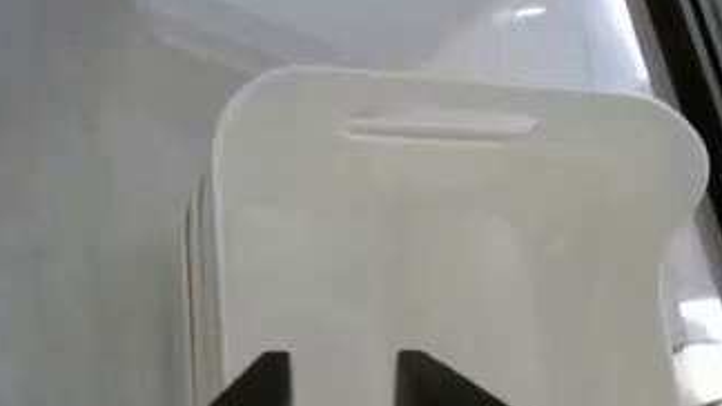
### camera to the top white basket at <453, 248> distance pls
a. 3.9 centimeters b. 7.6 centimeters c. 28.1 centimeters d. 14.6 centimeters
c

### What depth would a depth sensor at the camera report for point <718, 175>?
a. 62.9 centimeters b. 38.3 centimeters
b

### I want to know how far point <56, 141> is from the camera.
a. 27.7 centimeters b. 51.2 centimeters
a

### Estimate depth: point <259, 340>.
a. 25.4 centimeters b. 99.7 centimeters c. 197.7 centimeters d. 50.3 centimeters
a

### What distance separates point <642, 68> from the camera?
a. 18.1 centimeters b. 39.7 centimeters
b

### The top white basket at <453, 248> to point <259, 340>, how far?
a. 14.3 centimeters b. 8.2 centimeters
b

